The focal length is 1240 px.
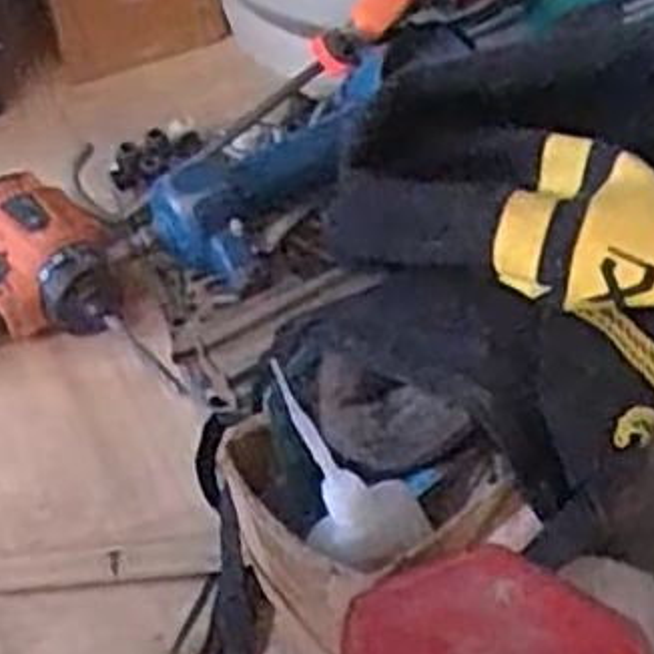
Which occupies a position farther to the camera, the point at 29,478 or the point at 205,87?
the point at 205,87

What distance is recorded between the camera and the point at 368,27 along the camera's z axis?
0.71 meters

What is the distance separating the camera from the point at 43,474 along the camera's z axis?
2.047 feet

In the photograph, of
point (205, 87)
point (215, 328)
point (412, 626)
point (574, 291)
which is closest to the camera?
point (412, 626)

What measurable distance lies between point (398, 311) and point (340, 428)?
0.168 ft

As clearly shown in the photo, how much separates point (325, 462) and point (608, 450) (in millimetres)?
107

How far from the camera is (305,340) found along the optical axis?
51.4cm

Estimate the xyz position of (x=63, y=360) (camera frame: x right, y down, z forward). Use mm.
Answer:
(-148, 19, 689)

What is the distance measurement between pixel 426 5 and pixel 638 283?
339mm

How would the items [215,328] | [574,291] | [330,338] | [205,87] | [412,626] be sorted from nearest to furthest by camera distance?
[412,626] → [574,291] → [330,338] → [215,328] → [205,87]

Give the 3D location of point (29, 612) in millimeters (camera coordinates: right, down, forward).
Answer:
(-140, 134, 575)

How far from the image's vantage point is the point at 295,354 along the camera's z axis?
51.3 centimetres

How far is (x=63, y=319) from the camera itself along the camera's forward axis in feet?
2.25

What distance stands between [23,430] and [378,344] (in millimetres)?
243

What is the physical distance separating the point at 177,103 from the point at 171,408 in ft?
1.10

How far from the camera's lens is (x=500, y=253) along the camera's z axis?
0.46 m

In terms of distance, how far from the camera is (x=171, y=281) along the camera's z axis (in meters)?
0.68

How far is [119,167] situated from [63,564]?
0.29m

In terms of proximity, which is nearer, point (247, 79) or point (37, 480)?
point (37, 480)

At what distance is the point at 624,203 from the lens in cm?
46.2

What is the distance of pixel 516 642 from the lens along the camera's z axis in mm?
356

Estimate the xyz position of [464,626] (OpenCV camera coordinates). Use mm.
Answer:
(39, 85, 357)

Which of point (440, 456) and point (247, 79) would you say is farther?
point (247, 79)
